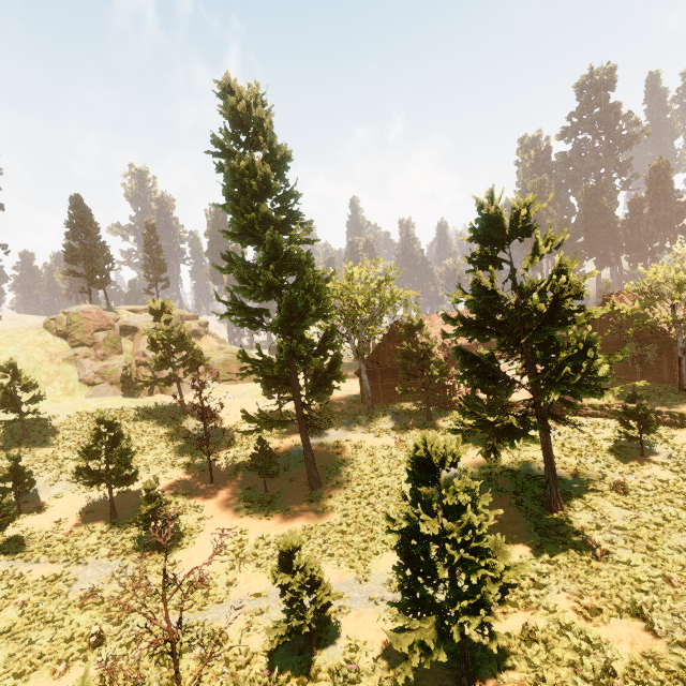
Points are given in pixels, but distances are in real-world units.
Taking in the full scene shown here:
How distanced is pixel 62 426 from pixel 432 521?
33.4 metres

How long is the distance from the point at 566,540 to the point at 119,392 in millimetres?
42586

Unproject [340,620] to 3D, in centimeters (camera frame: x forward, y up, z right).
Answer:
(1105, -893, -9)

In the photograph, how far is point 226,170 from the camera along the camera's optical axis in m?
18.2

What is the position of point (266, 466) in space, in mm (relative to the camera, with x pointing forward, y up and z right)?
(21609, -7800, -4828)

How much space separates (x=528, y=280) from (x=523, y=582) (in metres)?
10.6

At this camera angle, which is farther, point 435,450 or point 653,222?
point 653,222

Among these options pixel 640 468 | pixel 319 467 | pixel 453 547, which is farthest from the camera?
pixel 319 467

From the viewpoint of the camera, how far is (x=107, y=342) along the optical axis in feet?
133

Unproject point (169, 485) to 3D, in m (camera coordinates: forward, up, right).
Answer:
(23.70, -9.81, -11.96)

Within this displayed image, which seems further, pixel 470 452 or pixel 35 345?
pixel 35 345

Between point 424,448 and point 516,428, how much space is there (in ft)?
24.7

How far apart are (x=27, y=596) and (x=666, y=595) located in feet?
72.0

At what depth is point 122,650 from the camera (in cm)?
1115

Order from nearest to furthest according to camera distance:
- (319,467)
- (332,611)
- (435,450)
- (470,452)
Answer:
(435,450), (332,611), (470,452), (319,467)

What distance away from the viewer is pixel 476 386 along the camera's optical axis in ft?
51.5

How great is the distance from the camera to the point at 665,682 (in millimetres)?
7488

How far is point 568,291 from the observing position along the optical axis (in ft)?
41.9

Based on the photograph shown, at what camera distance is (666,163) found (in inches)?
2876

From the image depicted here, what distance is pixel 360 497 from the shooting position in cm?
1991

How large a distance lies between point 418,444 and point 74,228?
58436mm

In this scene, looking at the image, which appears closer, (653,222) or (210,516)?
(210,516)

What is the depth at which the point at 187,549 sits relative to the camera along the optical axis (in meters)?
17.4
